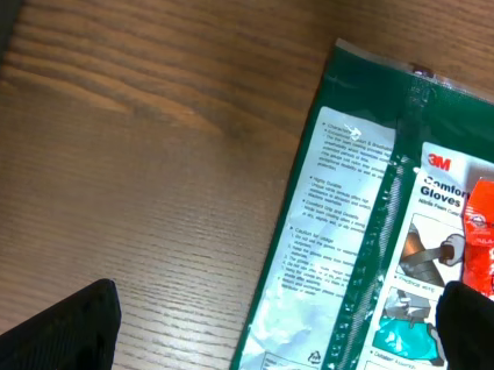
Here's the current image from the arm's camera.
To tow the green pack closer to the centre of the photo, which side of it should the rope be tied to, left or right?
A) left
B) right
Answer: A
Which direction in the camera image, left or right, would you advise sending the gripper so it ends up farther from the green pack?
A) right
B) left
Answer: B
